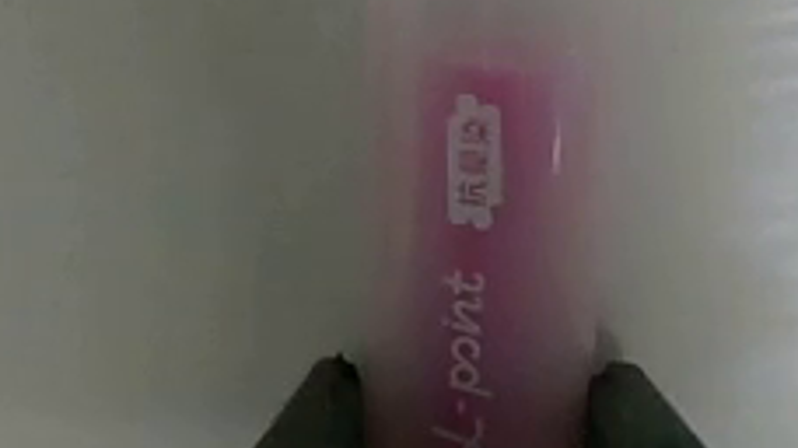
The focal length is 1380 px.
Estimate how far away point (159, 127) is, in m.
0.142
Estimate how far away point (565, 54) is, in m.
0.125
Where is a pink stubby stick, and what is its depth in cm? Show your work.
Position in the image: (474, 173)
Endpoints: (365, 353), (593, 356)
Span in pixels = sqrt((593 - 365)**2 + (356 - 353)**2) = 228 px
Real span ~ 2.2 cm
Distance from the camera = focal length * real span / span in pixels = 1380 * 2.2 / 228 = 13.3 cm
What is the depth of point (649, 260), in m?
0.145
